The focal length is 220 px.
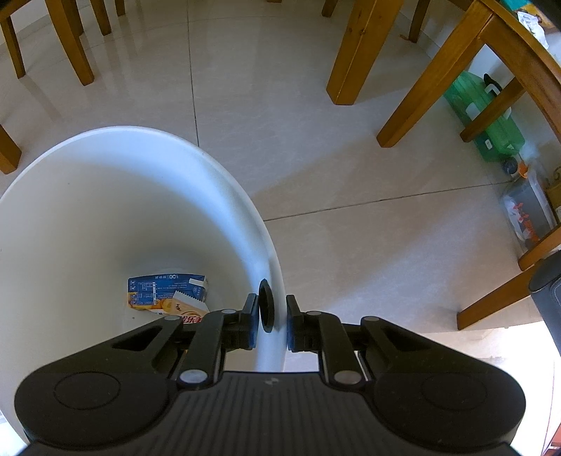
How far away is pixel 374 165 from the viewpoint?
487 mm

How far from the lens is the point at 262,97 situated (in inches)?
19.74

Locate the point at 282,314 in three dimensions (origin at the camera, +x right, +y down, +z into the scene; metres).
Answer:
(0.003, 0.038, 0.107)

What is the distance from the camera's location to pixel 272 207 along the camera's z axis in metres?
0.424

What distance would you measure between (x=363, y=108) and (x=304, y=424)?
27.73 inches

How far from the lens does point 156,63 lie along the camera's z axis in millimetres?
471

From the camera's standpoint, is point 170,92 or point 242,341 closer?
point 242,341

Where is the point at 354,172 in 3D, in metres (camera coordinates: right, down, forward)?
(0.173, -0.145, 0.472)

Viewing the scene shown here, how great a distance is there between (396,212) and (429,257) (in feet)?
0.435

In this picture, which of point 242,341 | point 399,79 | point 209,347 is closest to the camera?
point 209,347

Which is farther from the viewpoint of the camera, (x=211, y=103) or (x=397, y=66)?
(x=397, y=66)

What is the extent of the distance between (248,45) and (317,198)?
23.91 inches

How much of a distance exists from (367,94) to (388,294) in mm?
597

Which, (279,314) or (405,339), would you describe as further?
(279,314)

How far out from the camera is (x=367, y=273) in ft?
1.333

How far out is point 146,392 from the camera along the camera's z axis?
4.3 centimetres

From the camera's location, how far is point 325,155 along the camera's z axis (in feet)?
1.558

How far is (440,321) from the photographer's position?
39.0cm

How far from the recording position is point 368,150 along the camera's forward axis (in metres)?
0.500

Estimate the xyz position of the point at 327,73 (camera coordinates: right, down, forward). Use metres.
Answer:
(0.161, -0.518, 0.573)

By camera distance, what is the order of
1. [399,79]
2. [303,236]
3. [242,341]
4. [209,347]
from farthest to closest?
[399,79] > [303,236] > [242,341] > [209,347]

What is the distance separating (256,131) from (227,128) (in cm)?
6.7

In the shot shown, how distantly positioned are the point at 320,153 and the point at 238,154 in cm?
18.0
